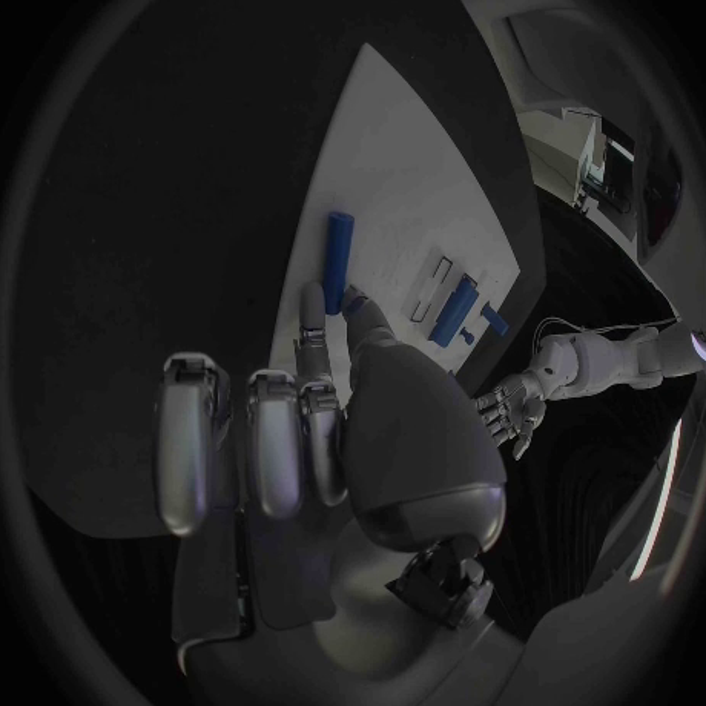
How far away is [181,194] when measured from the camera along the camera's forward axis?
0.069 meters

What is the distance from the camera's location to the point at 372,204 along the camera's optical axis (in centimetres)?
11.9

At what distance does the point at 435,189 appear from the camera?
5.27 inches

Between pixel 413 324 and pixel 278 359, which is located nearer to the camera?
pixel 278 359

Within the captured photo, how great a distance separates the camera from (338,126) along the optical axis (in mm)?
84

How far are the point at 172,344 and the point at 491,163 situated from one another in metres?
0.294

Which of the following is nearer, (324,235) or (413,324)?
(324,235)

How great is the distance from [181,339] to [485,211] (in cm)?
28.6

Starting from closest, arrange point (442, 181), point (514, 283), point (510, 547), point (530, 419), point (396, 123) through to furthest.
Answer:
point (396, 123), point (442, 181), point (530, 419), point (514, 283), point (510, 547)

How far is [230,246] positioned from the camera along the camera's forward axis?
0.096m

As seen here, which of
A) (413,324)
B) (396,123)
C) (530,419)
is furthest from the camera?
(530,419)

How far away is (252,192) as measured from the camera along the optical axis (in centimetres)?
8.7

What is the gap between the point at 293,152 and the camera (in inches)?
3.35

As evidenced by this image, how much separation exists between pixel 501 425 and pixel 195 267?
46.3 centimetres

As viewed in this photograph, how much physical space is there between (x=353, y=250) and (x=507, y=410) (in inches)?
14.91

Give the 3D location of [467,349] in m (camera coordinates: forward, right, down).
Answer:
(0.357, 0.216, -0.006)

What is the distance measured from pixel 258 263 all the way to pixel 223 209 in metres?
0.033

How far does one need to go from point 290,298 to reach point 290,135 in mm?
78

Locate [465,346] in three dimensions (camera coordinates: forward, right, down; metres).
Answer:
(0.342, 0.203, -0.010)

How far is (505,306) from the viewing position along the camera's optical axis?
0.369 m

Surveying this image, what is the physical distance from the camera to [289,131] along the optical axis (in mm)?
78

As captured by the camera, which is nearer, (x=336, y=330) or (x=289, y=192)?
(x=289, y=192)

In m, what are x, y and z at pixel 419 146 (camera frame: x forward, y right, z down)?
(0.109, 0.045, -0.111)
